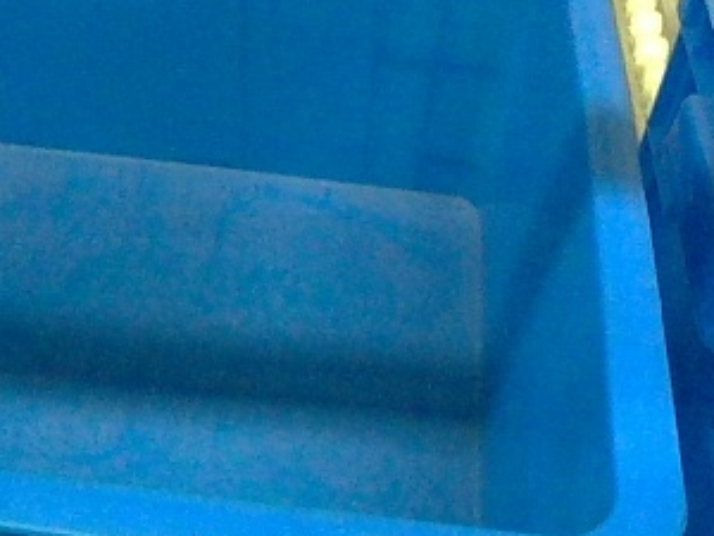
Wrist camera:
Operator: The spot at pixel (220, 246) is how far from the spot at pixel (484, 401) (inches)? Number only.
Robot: 6.2
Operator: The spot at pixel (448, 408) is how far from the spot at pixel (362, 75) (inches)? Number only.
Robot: 6.6
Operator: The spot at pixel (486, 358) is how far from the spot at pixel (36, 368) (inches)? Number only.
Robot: 8.1
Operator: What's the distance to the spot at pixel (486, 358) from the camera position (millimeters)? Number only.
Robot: 437
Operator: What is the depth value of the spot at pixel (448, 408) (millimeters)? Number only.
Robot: 426
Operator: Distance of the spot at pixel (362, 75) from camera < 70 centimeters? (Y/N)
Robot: Y
